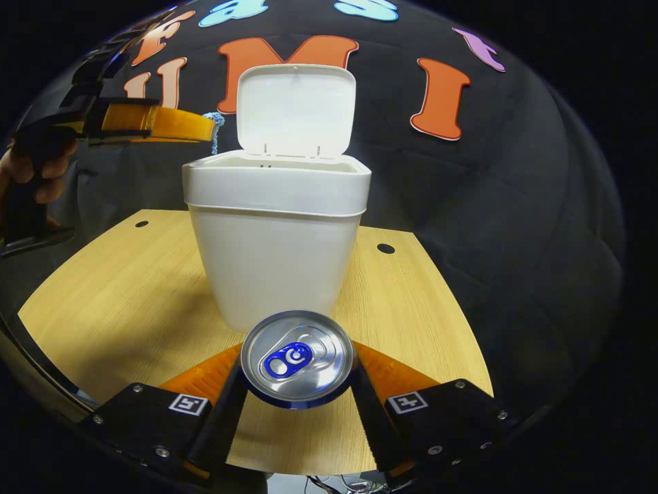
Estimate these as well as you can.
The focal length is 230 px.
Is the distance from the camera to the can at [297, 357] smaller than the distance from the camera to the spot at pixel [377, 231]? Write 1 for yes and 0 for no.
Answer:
1
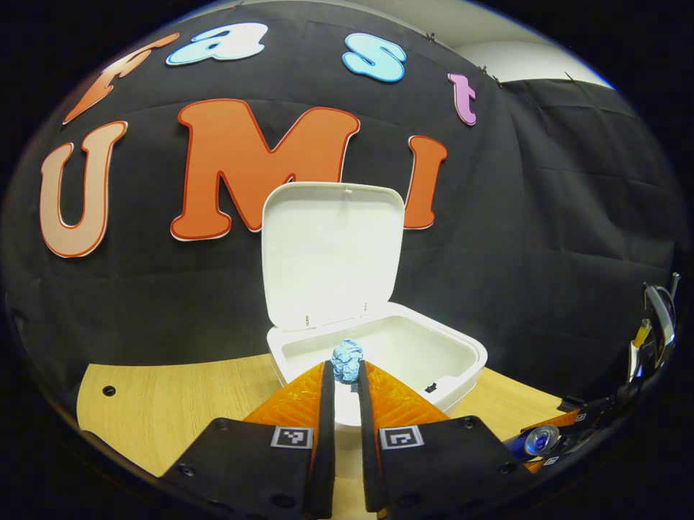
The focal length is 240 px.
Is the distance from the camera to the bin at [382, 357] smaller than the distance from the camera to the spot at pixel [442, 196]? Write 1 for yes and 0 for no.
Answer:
1
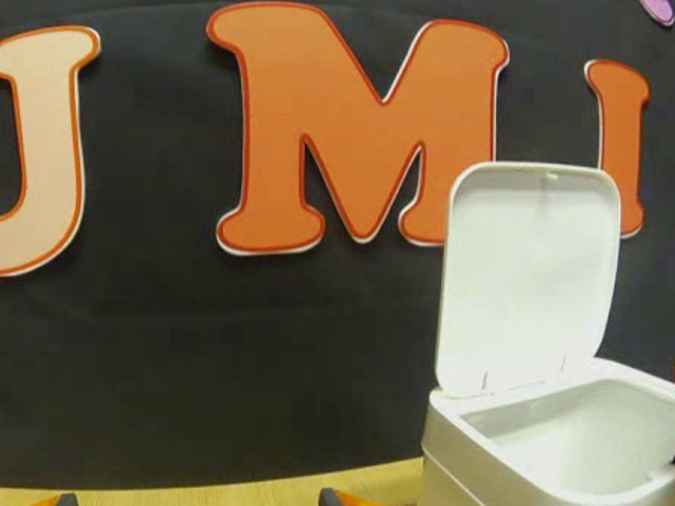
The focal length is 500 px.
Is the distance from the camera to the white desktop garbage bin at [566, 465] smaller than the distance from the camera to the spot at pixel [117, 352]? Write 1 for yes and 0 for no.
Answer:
1
